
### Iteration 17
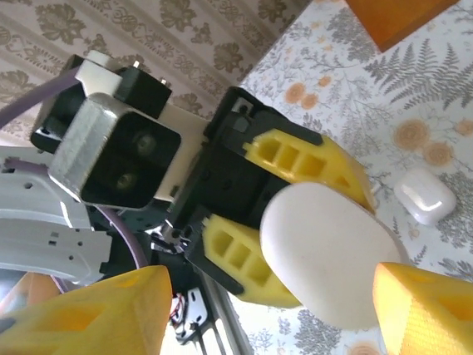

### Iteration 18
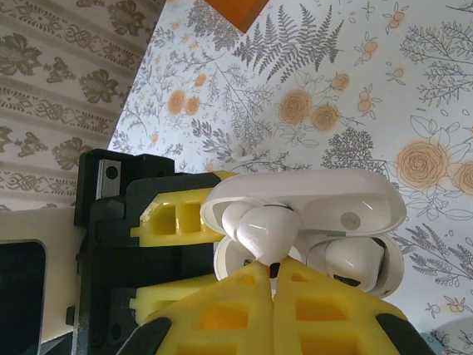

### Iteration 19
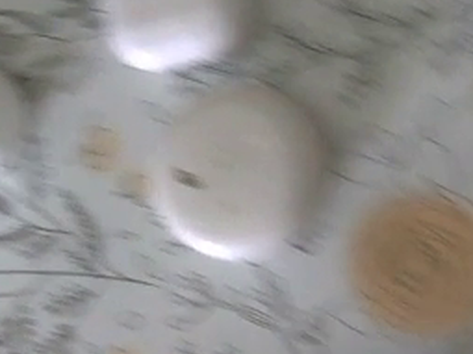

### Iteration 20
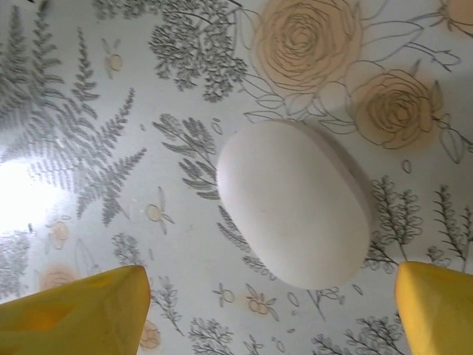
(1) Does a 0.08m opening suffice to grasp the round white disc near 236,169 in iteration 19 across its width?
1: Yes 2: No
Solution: 1
